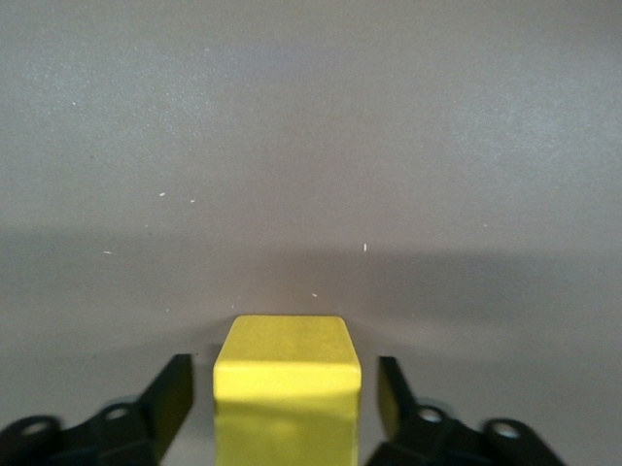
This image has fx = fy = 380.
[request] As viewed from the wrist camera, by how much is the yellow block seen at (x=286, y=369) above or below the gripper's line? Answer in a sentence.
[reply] That's 2.1 cm up, gripper frame.
